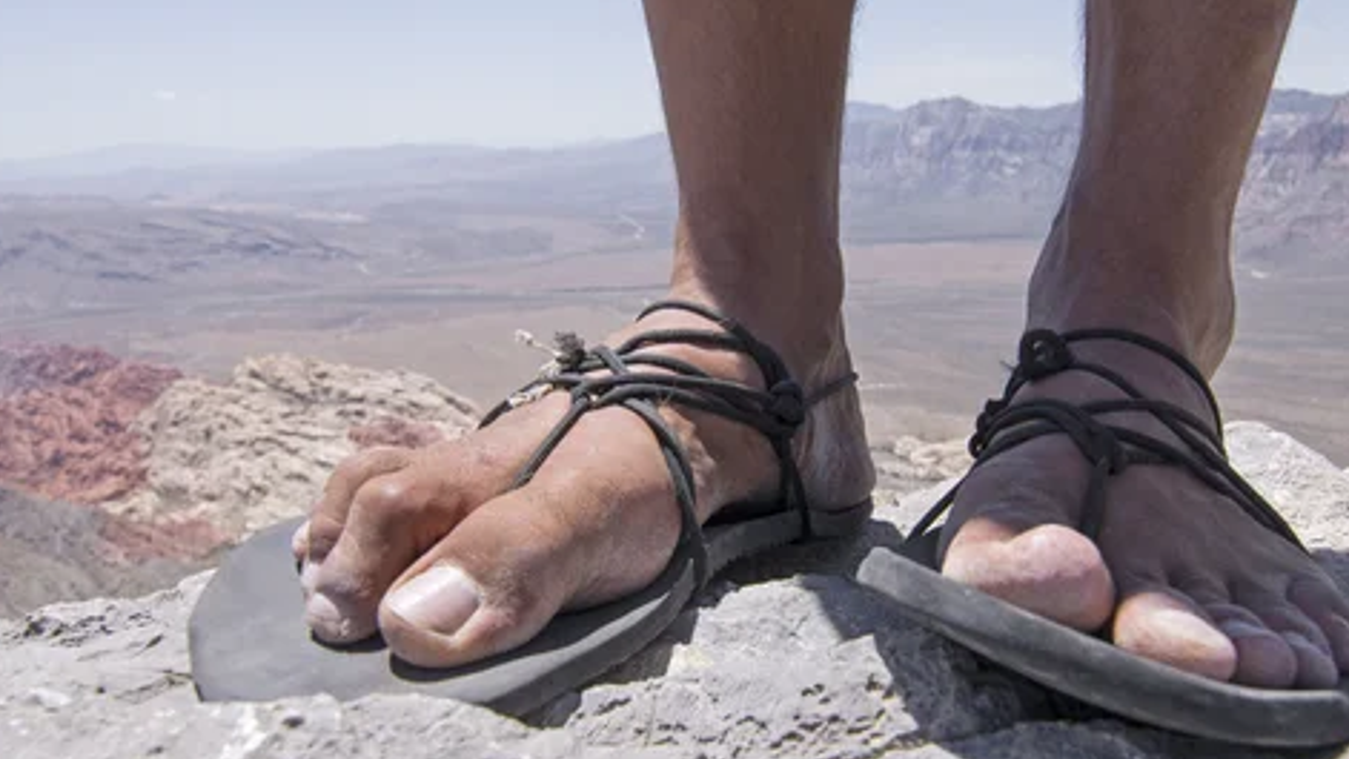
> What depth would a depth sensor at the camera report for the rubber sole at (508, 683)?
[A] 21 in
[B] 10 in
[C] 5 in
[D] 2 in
A
